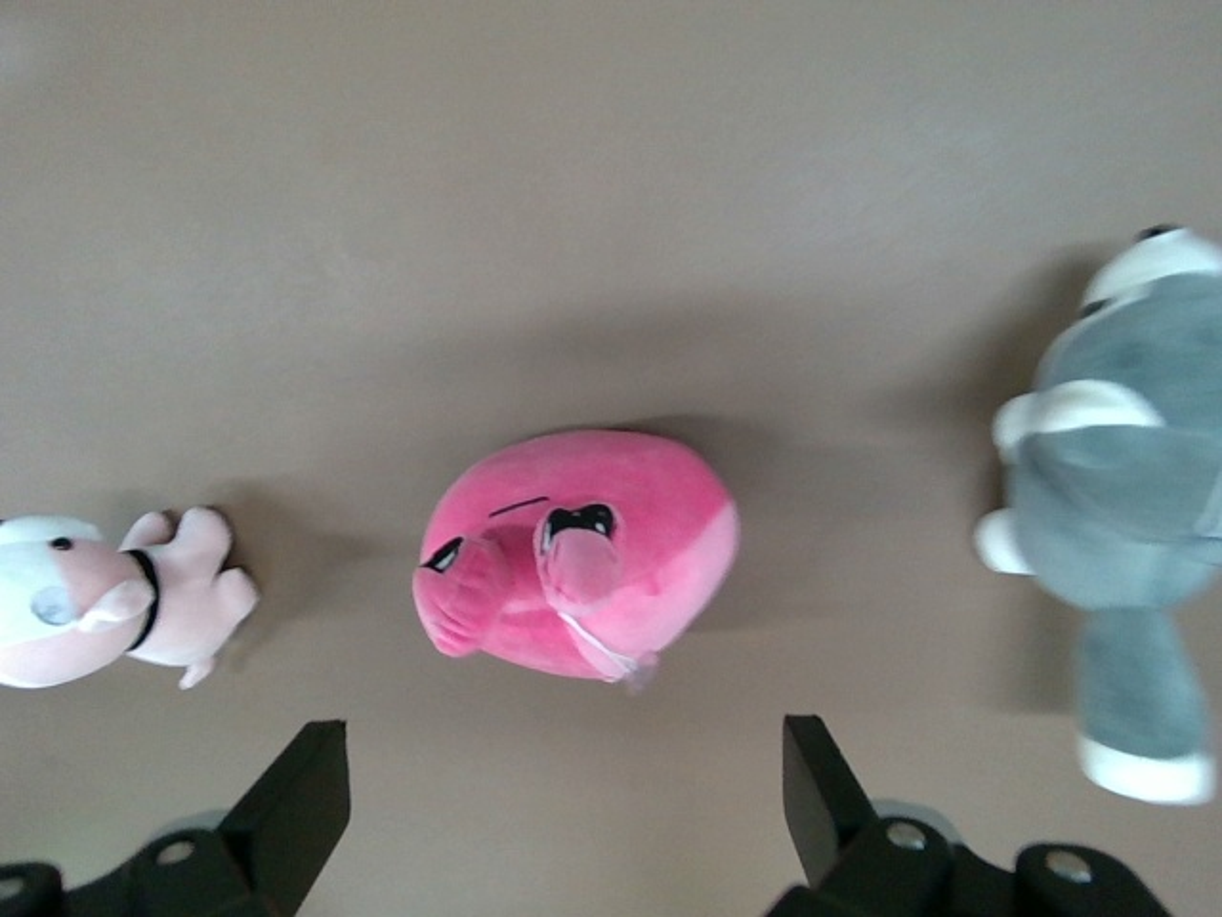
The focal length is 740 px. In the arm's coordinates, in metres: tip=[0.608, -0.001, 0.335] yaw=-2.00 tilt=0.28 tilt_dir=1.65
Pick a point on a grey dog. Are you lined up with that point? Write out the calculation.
Grey dog: pixel (1127, 537)
Where the gripper would land: (717, 428)
Offset right in the image ≈ 0.201 m
Offset up in the image ≈ -0.022 m
Image right, in the arm's axes = (cos(yaw), sin(yaw)) = (cos(-2.00), sin(-2.00)) = (-0.416, -0.909)
Image up, in the arm's axes = (-sin(yaw), cos(yaw)) = (0.909, -0.416)
Move = offset right * image right + offset up * image up = 0.201 * (-0.416, -0.909) + (-0.022) * (0.909, -0.416) = (-0.104, -0.174) m
New position = tip + move = (0.608, -0.001) + (-0.104, -0.174) = (0.504, -0.175) m
Distance to move = sqrt((-0.104)^2 + (-0.174)^2) = 0.203 m
Lined up (within 0.02 m)? 0.203 >= 0.02, so no
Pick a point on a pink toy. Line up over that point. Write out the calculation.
Pink toy: pixel (573, 553)
Where the gripper would land: (717, 428)
Offset right in the image ≈ -0.044 m
Offset up in the image ≈ -0.019 m
Image right, in the arm's axes = (cos(yaw), sin(yaw)) = (cos(-2.00), sin(-2.00)) = (-0.416, -0.909)
Image up, in the arm's axes = (-sin(yaw), cos(yaw)) = (0.909, -0.416)
Move = offset right * image right + offset up * image up = -0.044 * (-0.416, -0.909) + (-0.019) * (0.909, -0.416) = (0.001, 0.048) m
New position = tip + move = (0.608, -0.001) + (0.001, 0.048) = (0.609, 0.047) m
Distance to move = sqrt(0.001^2 + 0.048^2) = 0.048 m
Lined up to begin with (within 0.02 m)? 0.048 >= 0.02, so no
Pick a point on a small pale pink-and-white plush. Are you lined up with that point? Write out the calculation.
Small pale pink-and-white plush: pixel (105, 600)
Where the gripper would land: (717, 428)
Offset right in the image ≈ -0.359 m
Offset up in the image ≈ -0.094 m
Image right, in the arm's axes = (cos(yaw), sin(yaw)) = (cos(-2.00), sin(-2.00)) = (-0.416, -0.909)
Image up, in the arm's axes = (-sin(yaw), cos(yaw)) = (0.909, -0.416)
Move = offset right * image right + offset up * image up = -0.359 * (-0.416, -0.909) + (-0.094) * (0.909, -0.416) = (0.064, 0.365) m
New position = tip + move = (0.608, -0.001) + (0.064, 0.365) = (0.672, 0.364) m
Distance to move = sqrt(0.064^2 + 0.365^2) = 0.371 m
Lined up (within 0.02 m)? 0.371 >= 0.02, so no
